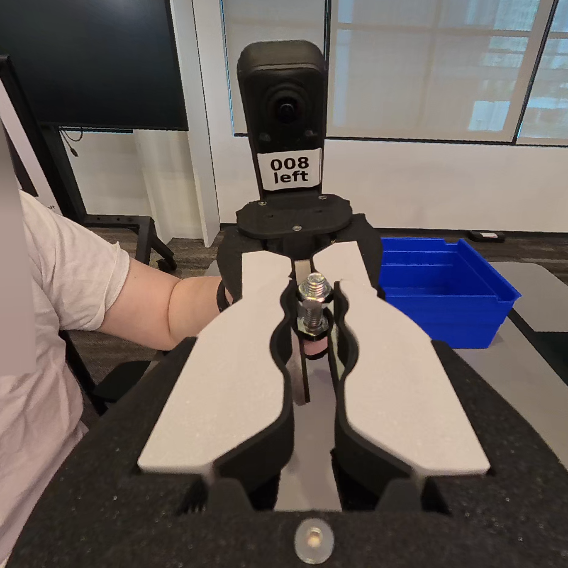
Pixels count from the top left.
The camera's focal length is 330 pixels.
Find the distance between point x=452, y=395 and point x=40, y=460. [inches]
16.0 inches
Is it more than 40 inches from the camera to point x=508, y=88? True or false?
True
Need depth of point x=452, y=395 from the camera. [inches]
2.8 inches
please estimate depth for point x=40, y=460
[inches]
13.2 inches
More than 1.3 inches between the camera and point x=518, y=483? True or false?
True
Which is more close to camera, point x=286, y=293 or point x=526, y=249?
Point x=286, y=293
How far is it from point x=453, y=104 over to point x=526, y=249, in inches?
52.1 inches
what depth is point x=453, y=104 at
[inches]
101.2 inches
